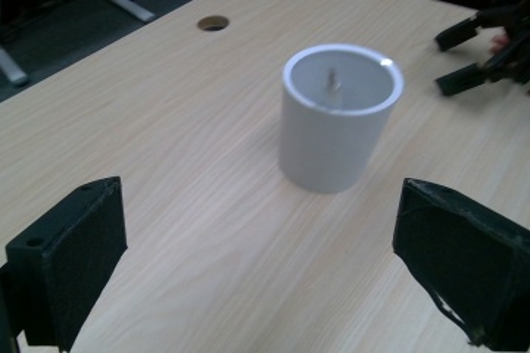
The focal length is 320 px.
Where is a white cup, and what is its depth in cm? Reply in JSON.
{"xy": [337, 116], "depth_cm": 21.6}
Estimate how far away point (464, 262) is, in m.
0.071
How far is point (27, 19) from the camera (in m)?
1.813
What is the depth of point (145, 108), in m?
0.377
